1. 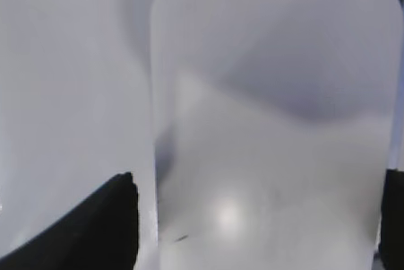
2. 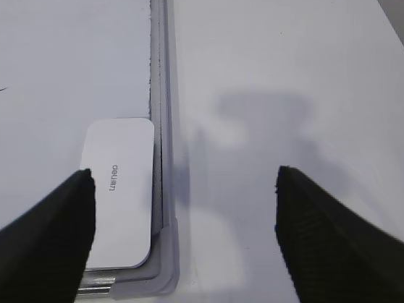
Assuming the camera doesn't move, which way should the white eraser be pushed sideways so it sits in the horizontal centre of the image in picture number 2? Right
